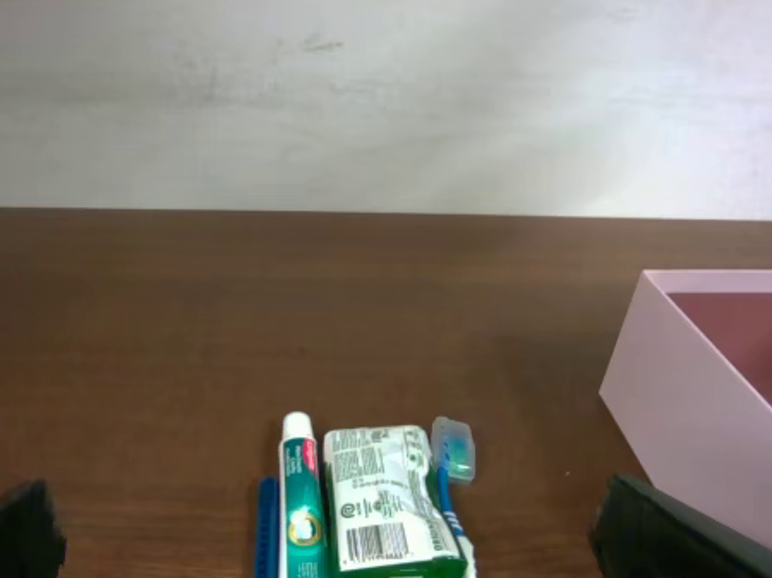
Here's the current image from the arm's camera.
wrist-cam vertical offset from the gripper axis to the green packet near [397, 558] - 124 millimeters down
fingertips to the green packet along approach axis - 93 millimeters
fingertips → the toothpaste tube near [299, 479] - 195 millimeters
forward fingertip travel left to the toothbrush near [452, 434] - 186 millimeters
